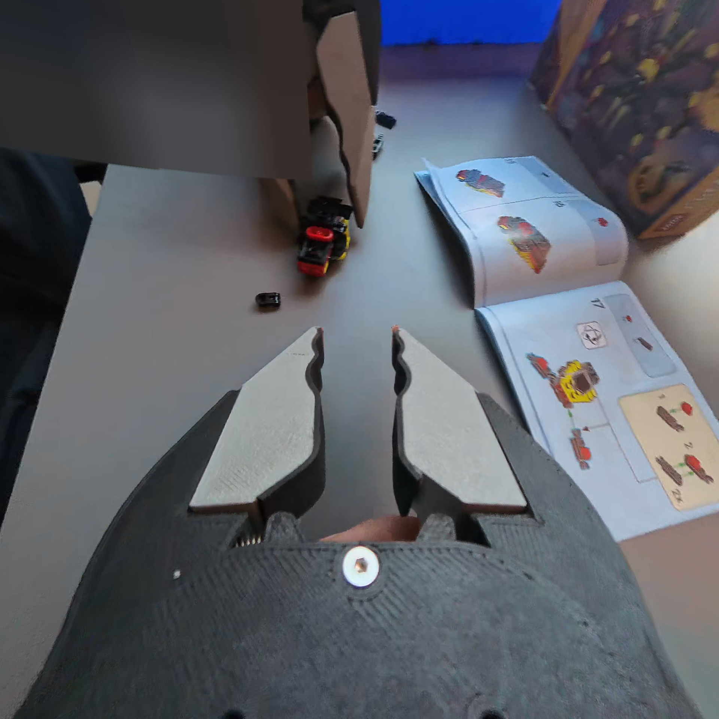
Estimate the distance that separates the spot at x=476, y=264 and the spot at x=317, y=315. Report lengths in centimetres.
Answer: It comes to 10.1 centimetres.
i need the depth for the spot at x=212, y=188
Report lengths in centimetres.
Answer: Roughly 22.6 centimetres from the viewpoint.
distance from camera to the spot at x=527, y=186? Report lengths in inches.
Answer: It's 8.4 inches away.
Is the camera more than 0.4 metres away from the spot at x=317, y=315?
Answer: No
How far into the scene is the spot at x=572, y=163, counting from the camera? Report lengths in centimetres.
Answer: About 24.6 centimetres.
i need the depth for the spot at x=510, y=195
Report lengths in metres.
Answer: It's 0.208 metres away.
